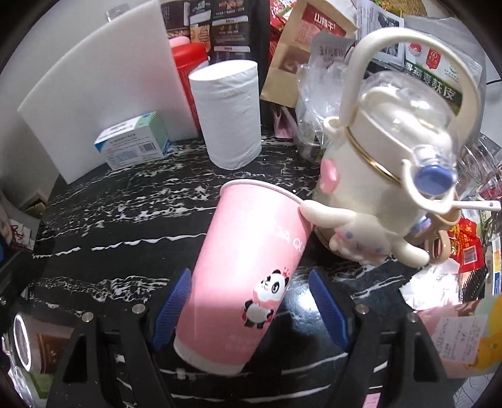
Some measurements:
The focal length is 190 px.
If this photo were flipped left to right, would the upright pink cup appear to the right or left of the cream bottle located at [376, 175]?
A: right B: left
A: right
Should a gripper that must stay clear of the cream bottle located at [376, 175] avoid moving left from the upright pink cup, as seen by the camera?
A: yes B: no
B: no
